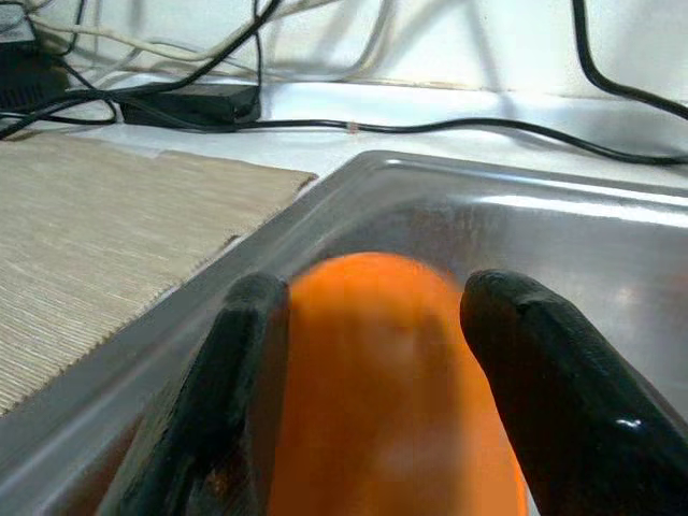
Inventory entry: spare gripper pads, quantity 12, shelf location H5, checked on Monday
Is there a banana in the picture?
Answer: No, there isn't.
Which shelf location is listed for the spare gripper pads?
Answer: H5
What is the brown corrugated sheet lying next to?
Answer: The corrugated sheet is lying next to a shiny metal basin or tray.
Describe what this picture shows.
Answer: Two dark gripper fingers are on either side of a rounded orange object at a metal basin or tray, with cardboard to the left and cables behind.
How much more remote from the camera is the spot at (586,129) than the spot at (310,345)?
Answer: 20.5 cm
What's the depth to the point @ (378,376)?
Answer: 10.4 cm
How far away from the viewer does the spot at (338,307) sit?
Answer: 11.0 cm
